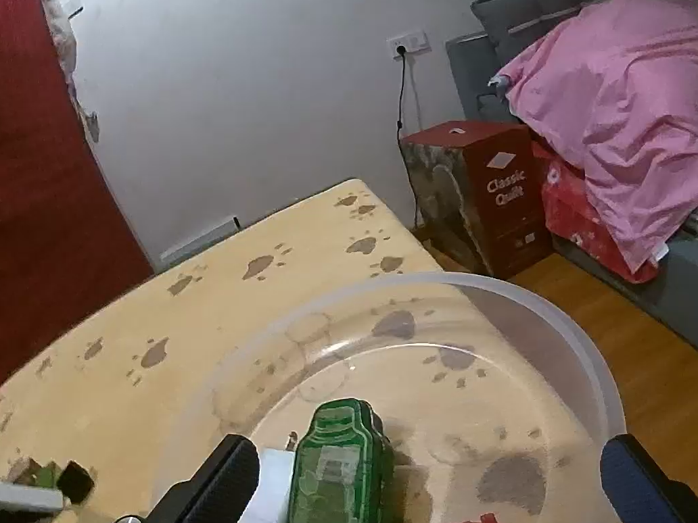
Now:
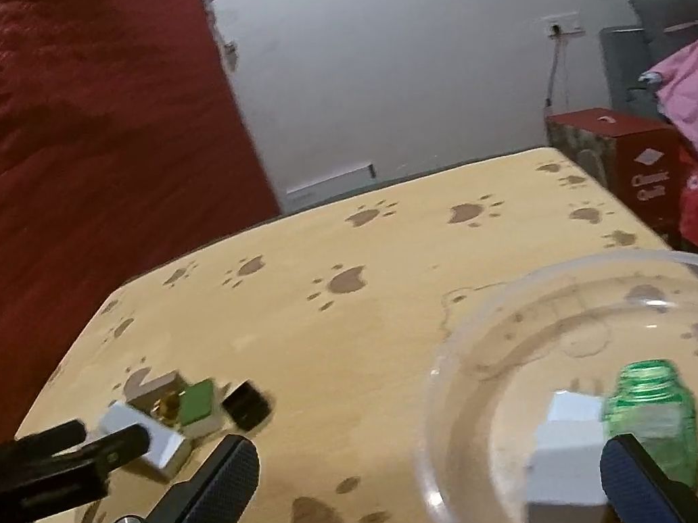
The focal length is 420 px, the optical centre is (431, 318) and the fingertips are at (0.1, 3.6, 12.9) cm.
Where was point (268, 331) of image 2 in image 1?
[99, 412]
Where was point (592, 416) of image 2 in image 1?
[287, 467]
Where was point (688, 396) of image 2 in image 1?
[372, 437]
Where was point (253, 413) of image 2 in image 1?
[79, 488]
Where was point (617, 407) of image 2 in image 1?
[300, 458]
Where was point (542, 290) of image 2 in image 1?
[293, 336]
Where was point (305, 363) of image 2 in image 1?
[119, 438]
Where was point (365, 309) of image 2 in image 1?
[165, 380]
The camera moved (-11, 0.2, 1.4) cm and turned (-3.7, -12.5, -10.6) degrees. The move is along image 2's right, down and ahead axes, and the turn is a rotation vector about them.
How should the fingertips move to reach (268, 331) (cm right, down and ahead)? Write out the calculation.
Same point in image 1: (99, 412)
Lens distortion: too large to triangulate
Depth by eye ≈ 34.8 cm
Right of the camera ≈ -14.3 cm
Down from the camera ≈ 1.2 cm
Offset = (right, down, depth) − fingertips = (-14.3, 1.2, 34.8) − (0.1, 3.6, 12.9) = (-14.4, -2.4, 21.9) cm
Between the fingers? no
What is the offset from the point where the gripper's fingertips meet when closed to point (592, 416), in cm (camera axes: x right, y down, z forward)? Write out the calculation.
Same point in image 1: (287, 467)
Lens distortion: too large to triangulate
Depth by eye ≈ 17.7 cm
Right of the camera ≈ 7.3 cm
Down from the camera ≈ 4.5 cm
Offset = (right, down, depth) − fingertips = (7.3, 4.5, 17.7) − (0.1, 3.6, 12.9) = (7.2, 0.9, 4.8) cm
Between the fingers? no
